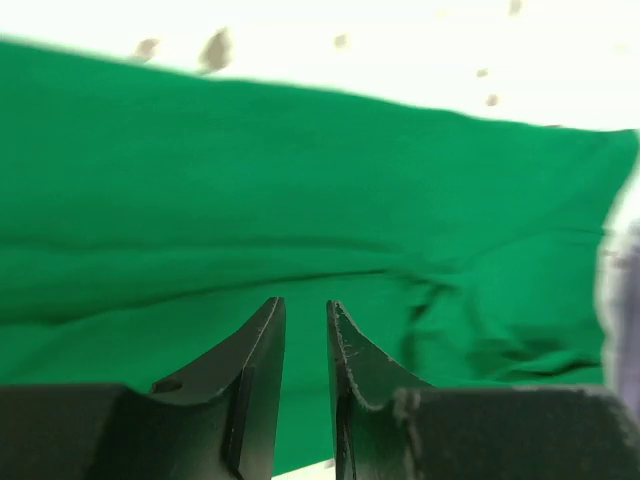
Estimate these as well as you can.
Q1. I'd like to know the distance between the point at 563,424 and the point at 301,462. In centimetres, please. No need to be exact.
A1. 24 cm

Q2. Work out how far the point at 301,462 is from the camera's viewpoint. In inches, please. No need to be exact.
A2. 9 in

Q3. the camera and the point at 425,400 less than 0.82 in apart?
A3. nope

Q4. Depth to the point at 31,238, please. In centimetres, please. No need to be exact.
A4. 17 cm

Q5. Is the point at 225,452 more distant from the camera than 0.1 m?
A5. nope

